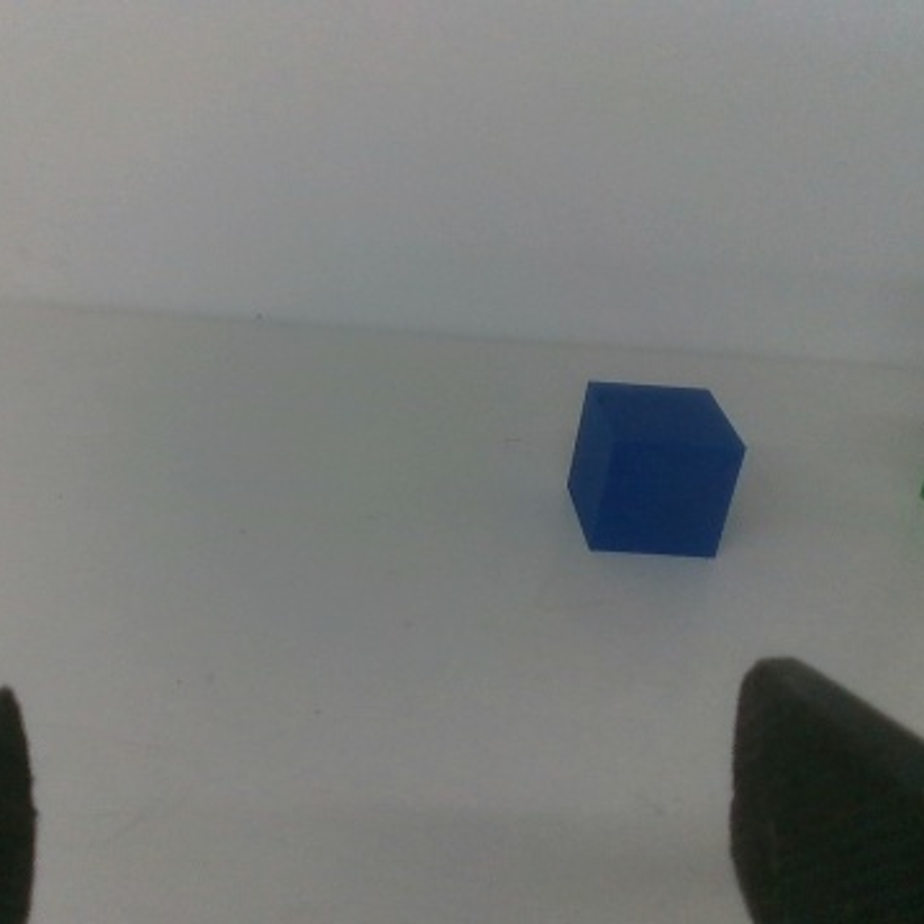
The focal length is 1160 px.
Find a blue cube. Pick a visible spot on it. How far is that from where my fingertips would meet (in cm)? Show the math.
Where the fingertips would meet: at (403, 747), depth ~ 11.9 cm
Blue cube: at (658, 445), depth ~ 43.6 cm
Ahead = object depth - fingertip depth = 43.6 - 11.9 = 31.7 cm
Right of the fingertips ~ 10.6 cm
Down from the fingertips ~ -3.7 cm
Straight-line distance = sqrt(ahead**2 + right**2 + down**2) = sqrt(31.7**2 + 10.6**2 + (-3.7)**2) = 33.6 cm
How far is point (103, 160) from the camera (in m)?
0.61
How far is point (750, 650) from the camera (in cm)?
41.3
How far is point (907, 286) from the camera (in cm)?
63.4
